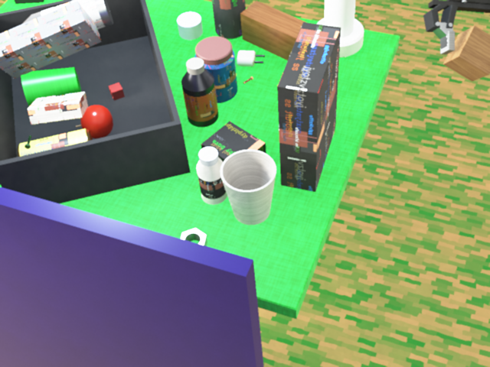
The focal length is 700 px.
[INFO] closest between the block located at column 471, row 54 and the spot at pixel column 261, row 155: block located at column 471, row 54
[INFO] measured depth of the box located at column 308, row 105 (inches): 40
[INFO] farther one between the spot at pixel column 132, row 78 and the spot at pixel column 238, row 213: spot at pixel column 132, row 78
